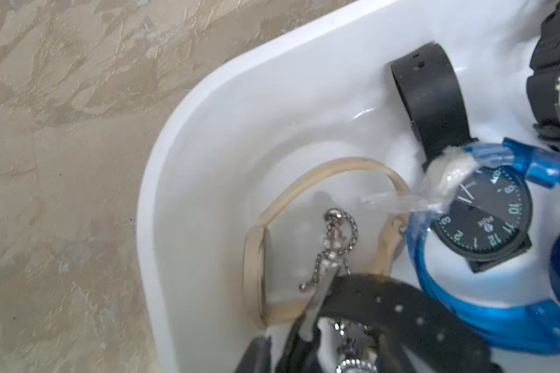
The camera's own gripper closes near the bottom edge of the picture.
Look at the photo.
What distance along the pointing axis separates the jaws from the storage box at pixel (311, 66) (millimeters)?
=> 71 millimeters.
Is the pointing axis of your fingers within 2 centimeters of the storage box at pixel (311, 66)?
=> No.
